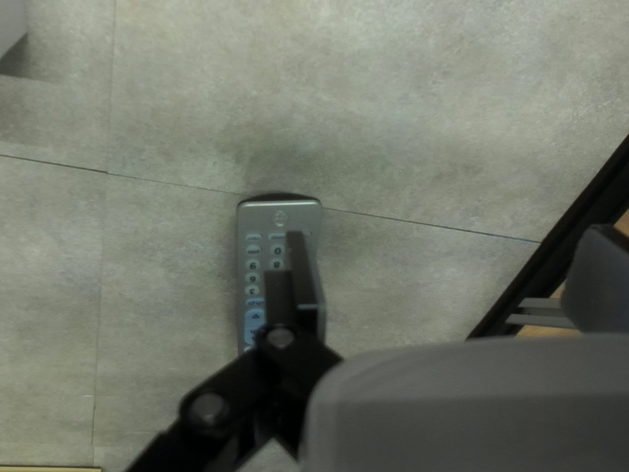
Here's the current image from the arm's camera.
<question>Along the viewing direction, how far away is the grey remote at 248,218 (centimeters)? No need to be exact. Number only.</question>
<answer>26</answer>
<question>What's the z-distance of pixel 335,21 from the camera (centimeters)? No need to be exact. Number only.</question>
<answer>23</answer>
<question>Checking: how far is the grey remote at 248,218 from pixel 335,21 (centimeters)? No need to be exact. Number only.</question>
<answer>11</answer>
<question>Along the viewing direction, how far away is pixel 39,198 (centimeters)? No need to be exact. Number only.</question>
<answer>26</answer>
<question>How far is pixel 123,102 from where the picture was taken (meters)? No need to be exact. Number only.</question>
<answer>0.23</answer>
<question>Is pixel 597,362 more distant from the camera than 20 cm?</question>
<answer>nope</answer>
